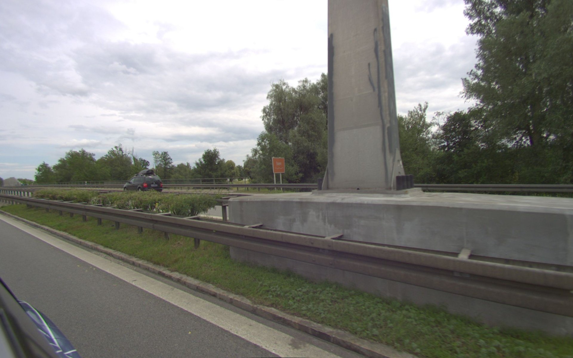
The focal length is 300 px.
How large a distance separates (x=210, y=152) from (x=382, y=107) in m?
51.5

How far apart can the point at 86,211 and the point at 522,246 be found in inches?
372

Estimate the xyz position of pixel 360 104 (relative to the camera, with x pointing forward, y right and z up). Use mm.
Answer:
(3904, 1029, 933)

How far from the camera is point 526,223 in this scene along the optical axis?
95.4 inches

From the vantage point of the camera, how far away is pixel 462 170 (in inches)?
1207

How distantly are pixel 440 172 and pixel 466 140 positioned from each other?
4.28 m

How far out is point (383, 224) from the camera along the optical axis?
10.5 ft

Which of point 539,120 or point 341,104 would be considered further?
point 539,120

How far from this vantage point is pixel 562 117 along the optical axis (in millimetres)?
22872

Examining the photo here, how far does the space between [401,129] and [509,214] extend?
38.3 meters

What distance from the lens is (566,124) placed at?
22.6 metres

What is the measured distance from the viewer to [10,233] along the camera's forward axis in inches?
354

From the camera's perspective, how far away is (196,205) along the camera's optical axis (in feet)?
22.0

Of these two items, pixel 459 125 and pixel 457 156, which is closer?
pixel 459 125

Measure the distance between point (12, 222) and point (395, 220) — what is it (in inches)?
574

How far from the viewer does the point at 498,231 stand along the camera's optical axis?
2.55m

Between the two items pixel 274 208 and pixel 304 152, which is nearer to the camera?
pixel 274 208

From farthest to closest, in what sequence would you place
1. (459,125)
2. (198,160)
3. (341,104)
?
1. (198,160)
2. (459,125)
3. (341,104)

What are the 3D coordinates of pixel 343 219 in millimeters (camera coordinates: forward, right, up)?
(3526, 724, -480)

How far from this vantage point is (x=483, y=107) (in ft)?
92.4

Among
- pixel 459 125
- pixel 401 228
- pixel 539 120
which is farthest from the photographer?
pixel 459 125

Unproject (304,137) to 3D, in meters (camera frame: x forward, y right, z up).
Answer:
(45.40, 3.47, 6.02)

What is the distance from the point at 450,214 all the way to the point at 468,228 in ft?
0.60
